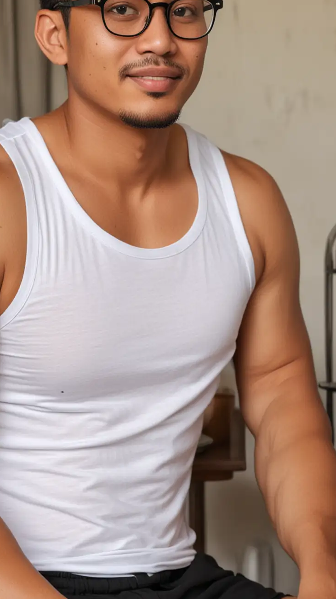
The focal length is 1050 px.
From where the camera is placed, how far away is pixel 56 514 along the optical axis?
1246 mm

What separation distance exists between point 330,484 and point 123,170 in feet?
1.58

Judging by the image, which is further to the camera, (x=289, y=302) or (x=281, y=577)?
(x=281, y=577)

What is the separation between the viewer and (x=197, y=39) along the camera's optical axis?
4.29 ft

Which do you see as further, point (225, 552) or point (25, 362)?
point (225, 552)

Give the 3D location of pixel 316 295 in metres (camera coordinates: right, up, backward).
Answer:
(0.44, 0.01, -3.08)

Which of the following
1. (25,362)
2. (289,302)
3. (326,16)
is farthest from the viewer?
(326,16)

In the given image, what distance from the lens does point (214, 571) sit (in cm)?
136

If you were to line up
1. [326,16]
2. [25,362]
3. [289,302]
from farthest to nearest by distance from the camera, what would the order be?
1. [326,16]
2. [289,302]
3. [25,362]

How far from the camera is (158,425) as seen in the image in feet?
4.31

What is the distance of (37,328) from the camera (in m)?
1.22

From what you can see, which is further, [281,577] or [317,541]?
[281,577]

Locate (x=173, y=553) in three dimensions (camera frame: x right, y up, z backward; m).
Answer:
(0.01, -0.32, -1.32)

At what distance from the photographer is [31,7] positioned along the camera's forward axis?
9.57 ft

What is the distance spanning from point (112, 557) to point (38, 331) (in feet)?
0.94

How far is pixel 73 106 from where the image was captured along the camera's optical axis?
135 cm

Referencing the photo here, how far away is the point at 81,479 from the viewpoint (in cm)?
125

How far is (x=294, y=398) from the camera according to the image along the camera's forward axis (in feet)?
4.59

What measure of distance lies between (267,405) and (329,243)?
1299 mm

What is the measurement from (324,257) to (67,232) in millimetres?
1815

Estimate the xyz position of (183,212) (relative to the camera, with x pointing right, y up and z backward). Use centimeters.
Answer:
(2, 12, -139)

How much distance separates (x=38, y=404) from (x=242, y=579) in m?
0.37

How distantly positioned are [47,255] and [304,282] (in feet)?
6.39
